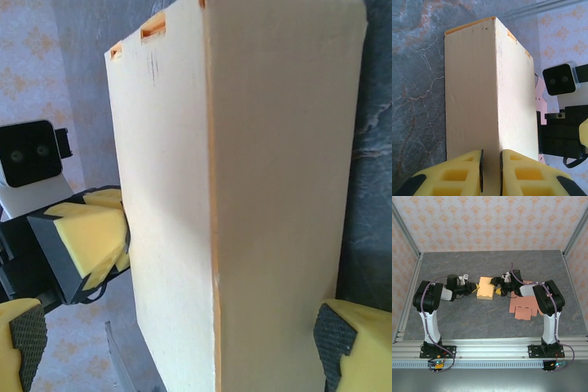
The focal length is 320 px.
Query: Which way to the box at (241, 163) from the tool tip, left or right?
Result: The answer is right.
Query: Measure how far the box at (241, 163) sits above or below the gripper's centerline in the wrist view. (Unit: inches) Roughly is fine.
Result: Shift 2 inches up to line up.
